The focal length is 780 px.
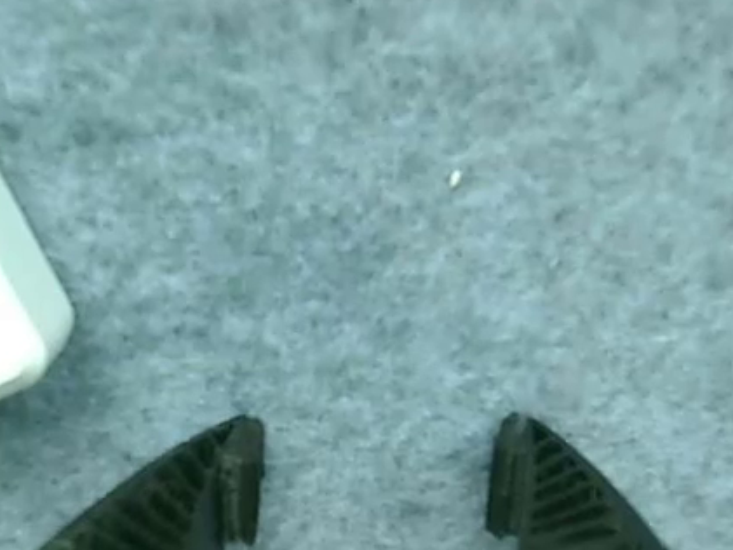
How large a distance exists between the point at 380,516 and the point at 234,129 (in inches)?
2.48

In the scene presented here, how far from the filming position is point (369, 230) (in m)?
0.106

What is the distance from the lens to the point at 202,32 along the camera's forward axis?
9.5 cm

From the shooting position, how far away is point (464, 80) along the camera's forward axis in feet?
0.331

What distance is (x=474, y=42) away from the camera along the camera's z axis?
0.099 m

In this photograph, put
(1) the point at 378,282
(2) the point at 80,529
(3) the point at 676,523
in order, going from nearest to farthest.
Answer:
1. (2) the point at 80,529
2. (1) the point at 378,282
3. (3) the point at 676,523

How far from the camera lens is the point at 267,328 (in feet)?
0.357

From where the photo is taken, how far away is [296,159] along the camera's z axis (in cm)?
10.1

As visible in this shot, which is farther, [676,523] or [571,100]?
[676,523]

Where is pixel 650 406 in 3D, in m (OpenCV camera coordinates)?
(0.043, 0.020, 0.121)

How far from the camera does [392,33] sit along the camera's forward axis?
3.85 inches

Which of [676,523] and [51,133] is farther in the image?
[676,523]

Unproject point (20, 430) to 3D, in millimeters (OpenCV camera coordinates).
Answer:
(-49, 22, 108)

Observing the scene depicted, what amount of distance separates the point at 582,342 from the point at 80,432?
0.241 feet

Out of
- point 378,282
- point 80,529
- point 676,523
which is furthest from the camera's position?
point 676,523

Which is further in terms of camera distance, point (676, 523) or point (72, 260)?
point (676, 523)

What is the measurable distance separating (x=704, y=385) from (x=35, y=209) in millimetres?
99

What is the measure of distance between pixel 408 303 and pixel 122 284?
0.039m

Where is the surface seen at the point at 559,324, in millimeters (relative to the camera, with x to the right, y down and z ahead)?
(28, 7, 115)

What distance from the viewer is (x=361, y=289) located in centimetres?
10.9

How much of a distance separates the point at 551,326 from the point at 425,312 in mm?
19

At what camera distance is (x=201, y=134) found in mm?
99
